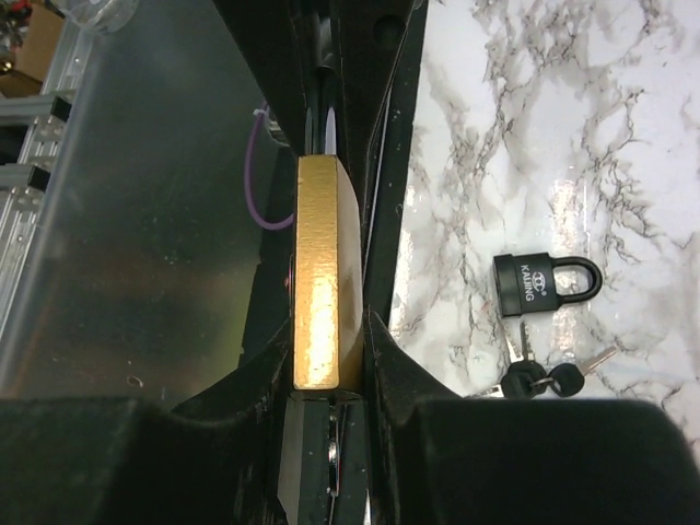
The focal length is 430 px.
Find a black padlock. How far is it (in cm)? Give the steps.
Position in the image: (526, 287)
Edges: (497, 287), (600, 274)
Apparent span = √((600 - 497)² + (287 - 274)²) = 104 px
True span ≈ 8.9 cm
Depth = focal length × true span / apparent span = 430 × 8.9 / 104 = 36.8 cm
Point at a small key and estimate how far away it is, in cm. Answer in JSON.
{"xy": [567, 376], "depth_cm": 36.3}
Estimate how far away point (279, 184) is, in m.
0.507
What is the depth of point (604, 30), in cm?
43.4
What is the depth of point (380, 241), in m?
0.456
